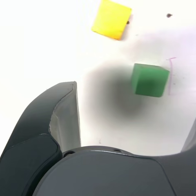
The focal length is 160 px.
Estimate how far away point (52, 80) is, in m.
0.287
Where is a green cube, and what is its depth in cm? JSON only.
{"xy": [150, 80], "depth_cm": 22.6}
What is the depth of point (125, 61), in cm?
25.8
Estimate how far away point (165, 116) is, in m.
0.283
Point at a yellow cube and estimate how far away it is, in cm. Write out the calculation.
Pixel: (111, 19)
Endpoints: (96, 14), (126, 25)
Apparent span = √((126 − 96)² + (25 − 14)²) = 32 px
True span ≈ 4.0 cm
Distance from the camera = focal length × true span ÷ apparent span = 160 × 4.0 ÷ 32 = 20.0 cm
